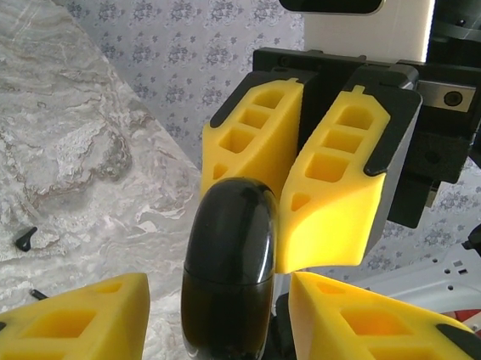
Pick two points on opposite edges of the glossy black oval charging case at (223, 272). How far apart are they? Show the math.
True size ≈ 2.0 cm
Opposite edges: (184, 270), (272, 275)
Apparent size = √((272 - 184)² + (275 - 270)²) = 88 px
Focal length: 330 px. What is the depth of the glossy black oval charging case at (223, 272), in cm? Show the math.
Distance = focal length × true size / apparent size = 330 × 2.0 / 88 = 7.5 cm
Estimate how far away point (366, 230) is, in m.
0.100
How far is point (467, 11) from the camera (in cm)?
16.3
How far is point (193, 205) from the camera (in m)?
0.624
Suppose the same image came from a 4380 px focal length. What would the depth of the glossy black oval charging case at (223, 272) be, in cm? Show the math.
Distance = focal length × true size / apparent size = 4380 × 2.0 / 88 = 99.5 cm
